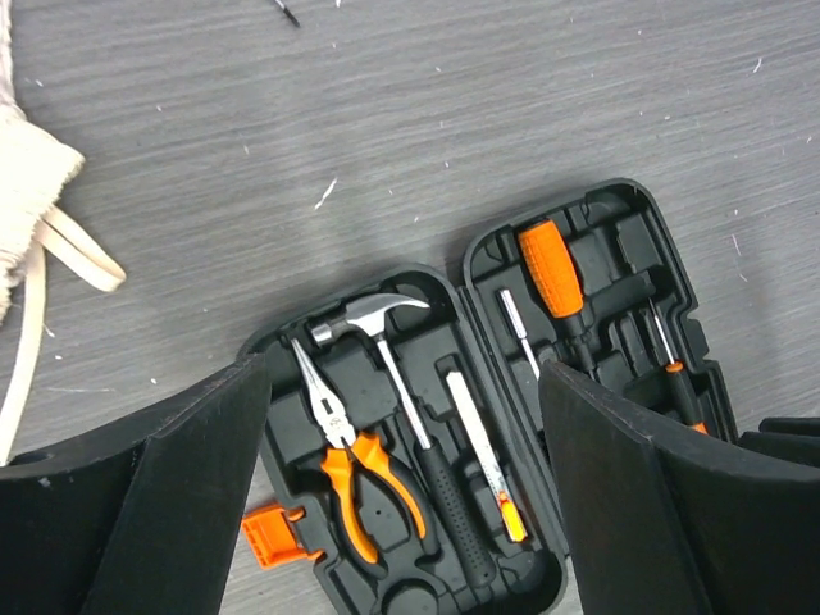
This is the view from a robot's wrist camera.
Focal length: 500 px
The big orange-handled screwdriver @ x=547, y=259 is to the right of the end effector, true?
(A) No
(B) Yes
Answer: B
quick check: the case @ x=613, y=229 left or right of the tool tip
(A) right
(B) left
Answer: A
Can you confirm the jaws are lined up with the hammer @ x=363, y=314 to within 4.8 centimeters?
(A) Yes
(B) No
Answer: B
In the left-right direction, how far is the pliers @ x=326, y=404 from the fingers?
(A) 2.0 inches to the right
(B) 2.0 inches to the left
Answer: B
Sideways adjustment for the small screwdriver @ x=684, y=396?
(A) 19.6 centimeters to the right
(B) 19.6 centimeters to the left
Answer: A
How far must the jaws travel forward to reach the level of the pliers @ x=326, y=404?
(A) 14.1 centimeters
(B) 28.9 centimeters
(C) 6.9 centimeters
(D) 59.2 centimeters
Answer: C
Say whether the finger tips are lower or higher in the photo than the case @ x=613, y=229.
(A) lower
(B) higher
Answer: A
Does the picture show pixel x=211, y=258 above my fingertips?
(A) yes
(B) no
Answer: A
